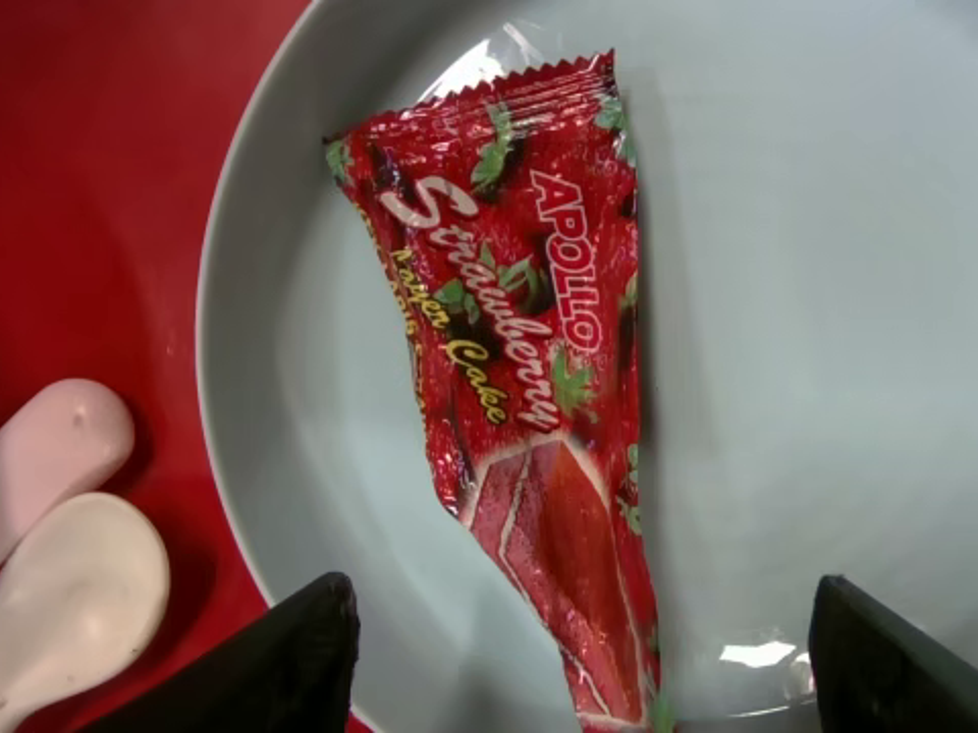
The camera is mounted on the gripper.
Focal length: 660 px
In the camera picture, the jaws need to travel toward the plate located at (940,170) by going up.
Measured left/right from the fingertips, the plate located at (940,170) sits 67 millimeters to the right.
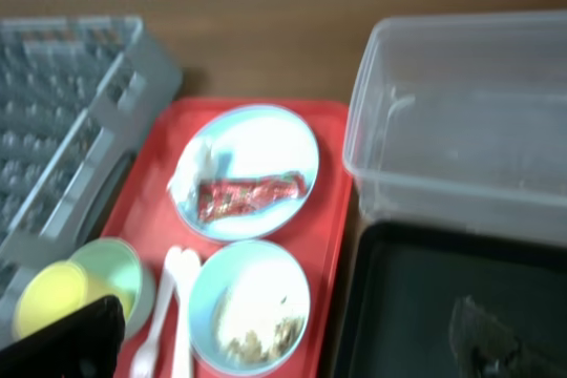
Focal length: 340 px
Measured left/right from the fingertips, the plate located at (265,145) sits 30 millimeters to the left.
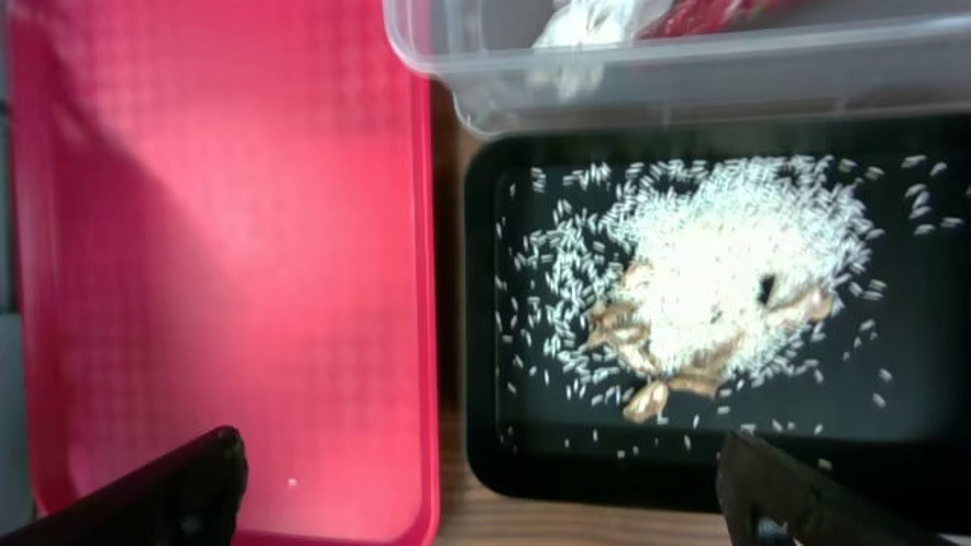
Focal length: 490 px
Measured left/right from the fingertips, the black tray located at (895,448) sits 212 millimeters to the right.
